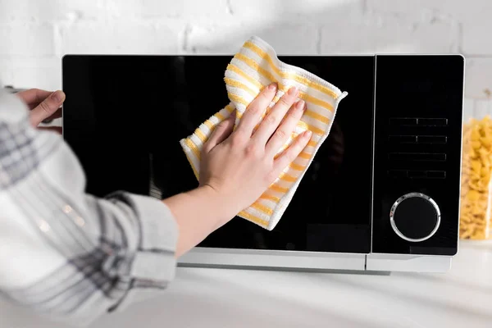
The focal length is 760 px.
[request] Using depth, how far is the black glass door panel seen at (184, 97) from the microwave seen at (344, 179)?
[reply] roughly 20.6 centimeters
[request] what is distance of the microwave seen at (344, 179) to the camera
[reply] roughly 86.8 centimeters
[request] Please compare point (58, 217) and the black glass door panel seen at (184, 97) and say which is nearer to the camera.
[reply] point (58, 217)
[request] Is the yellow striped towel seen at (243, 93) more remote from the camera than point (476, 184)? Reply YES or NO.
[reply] NO
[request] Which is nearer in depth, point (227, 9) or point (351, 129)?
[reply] point (351, 129)
